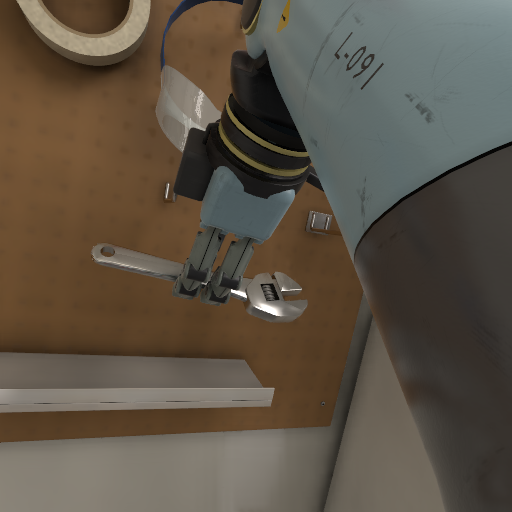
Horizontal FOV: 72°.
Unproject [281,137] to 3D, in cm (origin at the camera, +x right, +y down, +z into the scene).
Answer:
(1.4, -6.5, 19.3)

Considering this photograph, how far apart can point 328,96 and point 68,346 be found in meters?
0.413

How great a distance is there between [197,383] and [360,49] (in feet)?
1.238

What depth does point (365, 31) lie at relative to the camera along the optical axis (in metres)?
0.080

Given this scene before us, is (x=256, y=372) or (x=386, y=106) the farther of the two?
(x=256, y=372)

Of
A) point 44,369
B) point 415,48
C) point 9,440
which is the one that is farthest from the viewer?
point 9,440

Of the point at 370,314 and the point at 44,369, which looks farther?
the point at 370,314

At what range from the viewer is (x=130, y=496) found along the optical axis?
1.601 feet

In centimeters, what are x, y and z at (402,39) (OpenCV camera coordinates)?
(2.9, -4.3, 7.0)

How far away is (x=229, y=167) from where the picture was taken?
207 millimetres

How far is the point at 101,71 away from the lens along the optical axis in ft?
1.180

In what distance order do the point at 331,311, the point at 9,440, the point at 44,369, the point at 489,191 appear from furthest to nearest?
the point at 331,311, the point at 9,440, the point at 44,369, the point at 489,191

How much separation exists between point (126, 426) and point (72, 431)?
6.0 cm

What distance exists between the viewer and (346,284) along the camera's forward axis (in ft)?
1.691

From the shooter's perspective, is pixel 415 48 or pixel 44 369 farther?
pixel 44 369

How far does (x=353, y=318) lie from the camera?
532 millimetres

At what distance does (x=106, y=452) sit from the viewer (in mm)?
464

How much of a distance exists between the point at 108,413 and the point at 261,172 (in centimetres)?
37.5

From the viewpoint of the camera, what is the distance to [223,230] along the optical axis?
0.790 feet

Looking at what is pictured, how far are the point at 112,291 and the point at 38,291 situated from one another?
0.073 meters

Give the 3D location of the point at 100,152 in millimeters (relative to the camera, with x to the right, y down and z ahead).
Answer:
(-164, -109, 373)

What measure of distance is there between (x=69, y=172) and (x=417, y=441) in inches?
20.58

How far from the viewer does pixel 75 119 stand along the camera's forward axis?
0.360 meters
